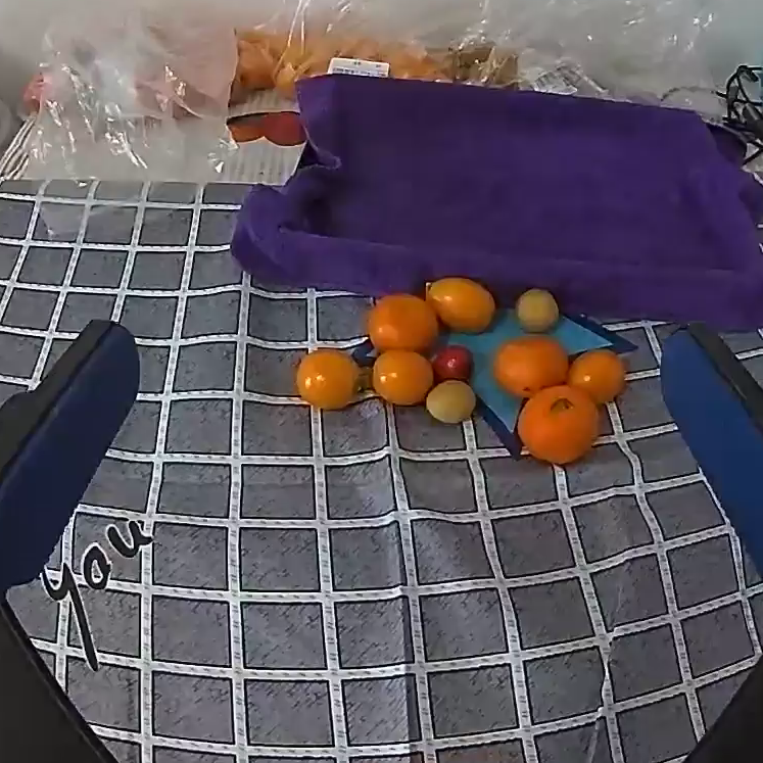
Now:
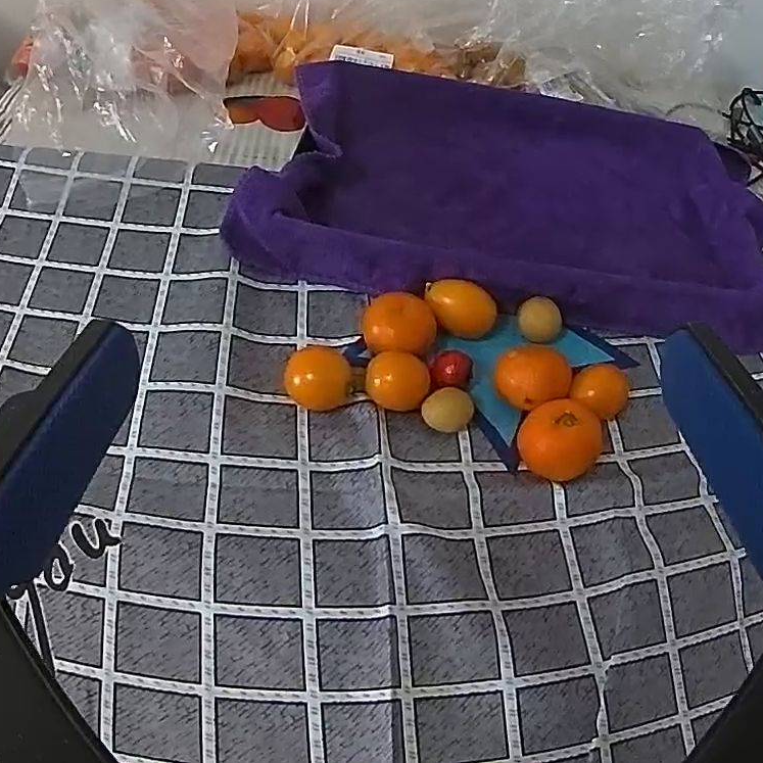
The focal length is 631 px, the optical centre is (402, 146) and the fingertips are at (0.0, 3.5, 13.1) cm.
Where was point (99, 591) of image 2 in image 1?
[135, 587]
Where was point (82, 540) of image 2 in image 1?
[117, 542]
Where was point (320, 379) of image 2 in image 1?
[330, 380]
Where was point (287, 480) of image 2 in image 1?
[303, 475]
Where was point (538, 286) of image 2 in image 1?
[536, 279]
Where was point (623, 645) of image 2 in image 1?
[626, 616]
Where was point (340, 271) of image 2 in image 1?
[346, 277]
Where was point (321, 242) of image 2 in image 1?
[326, 251]
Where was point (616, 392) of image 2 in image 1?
[612, 376]
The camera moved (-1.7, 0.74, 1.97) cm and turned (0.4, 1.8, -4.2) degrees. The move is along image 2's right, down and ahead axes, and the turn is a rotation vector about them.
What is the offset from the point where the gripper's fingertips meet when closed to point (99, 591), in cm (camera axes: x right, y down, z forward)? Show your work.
Same point in image 1: (135, 587)
Lens distortion: large, but it has little effect on this depth
Without the rotation = (135, 587) rotated by (-0.4, -1.8, 4.2) degrees = (77, 578)
Shift in x = 77 - 99 = -22 px
Pixels from centre = 77 - 402 = -325 px
Depth = (focal length * move right - pixels from centre * move ahead) / shift = (631 * (-1.7) - (-325) * 1.97) / (-22) = (-1072.7 - (-640.25)) / (-22) = -432.45 / (-22) = 19.7 cm
Right of the camera: about -13.0 cm
Down from the camera: about 19.2 cm
Offset = (right, down, depth) - fingertips = (-13.0, 19.2, 19.7) - (0.0, 3.5, 13.1) = (-13.0, 15.7, 6.6) cm
Between the fingers? no
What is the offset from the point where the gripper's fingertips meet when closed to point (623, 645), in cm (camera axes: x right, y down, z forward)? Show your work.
Same point in image 1: (626, 616)
Lens distortion: too large to triangulate
Depth: about 19.8 cm
Right of the camera: about 9.7 cm
Down from the camera: about 21.8 cm
Offset = (right, down, depth) - fingertips = (9.7, 21.8, 19.8) - (0.0, 3.5, 13.1) = (9.7, 18.3, 6.7) cm
Between the fingers? no
